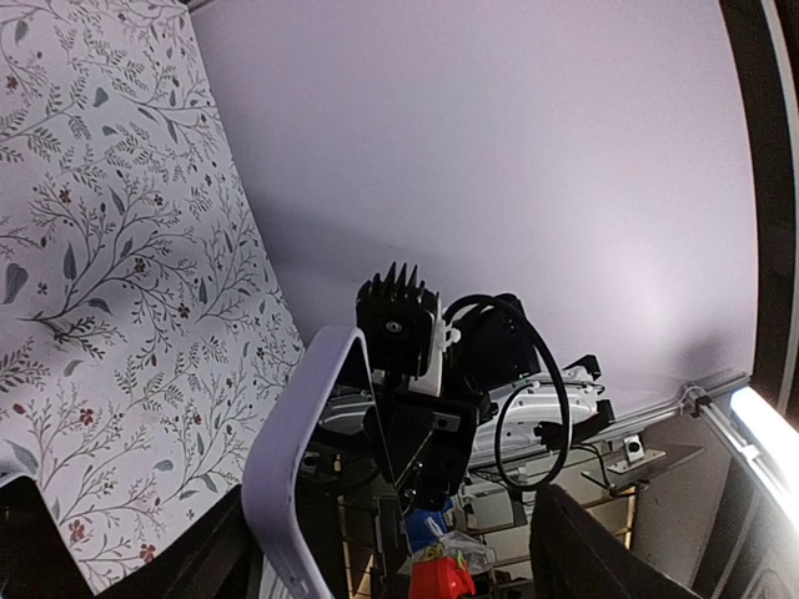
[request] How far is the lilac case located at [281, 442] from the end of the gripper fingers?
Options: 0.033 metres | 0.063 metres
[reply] 0.033 metres
